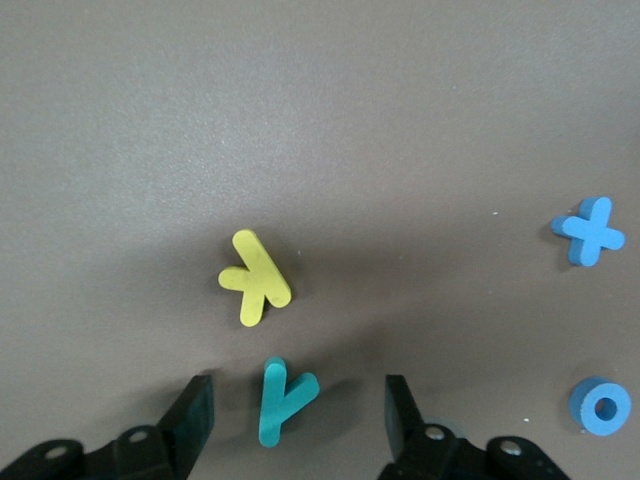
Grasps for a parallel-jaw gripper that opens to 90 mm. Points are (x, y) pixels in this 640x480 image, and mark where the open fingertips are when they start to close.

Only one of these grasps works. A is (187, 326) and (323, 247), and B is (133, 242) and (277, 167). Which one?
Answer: A

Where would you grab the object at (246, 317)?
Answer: [[201, 302], [298, 245]]

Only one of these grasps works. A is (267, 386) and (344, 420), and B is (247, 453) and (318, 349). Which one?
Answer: B

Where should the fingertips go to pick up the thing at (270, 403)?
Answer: [[210, 369], [343, 426]]

